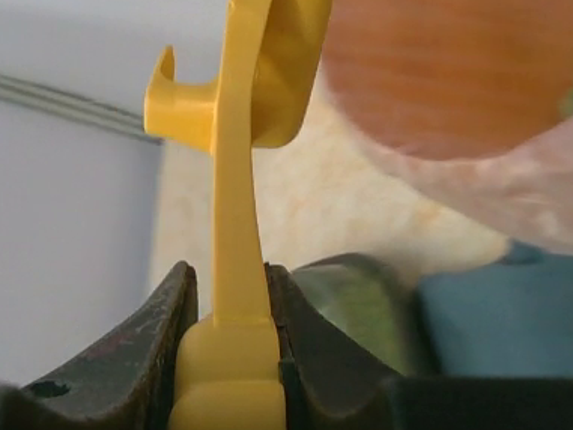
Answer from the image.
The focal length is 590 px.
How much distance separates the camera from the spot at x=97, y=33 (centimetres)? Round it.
About 81 centimetres
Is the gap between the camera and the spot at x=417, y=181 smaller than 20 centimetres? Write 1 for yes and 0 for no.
0
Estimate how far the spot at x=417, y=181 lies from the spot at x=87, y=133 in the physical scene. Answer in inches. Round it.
About 34 inches
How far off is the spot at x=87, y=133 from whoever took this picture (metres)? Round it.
About 1.03 metres
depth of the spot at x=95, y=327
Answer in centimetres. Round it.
About 97 centimetres
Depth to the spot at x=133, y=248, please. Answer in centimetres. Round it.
About 104 centimetres
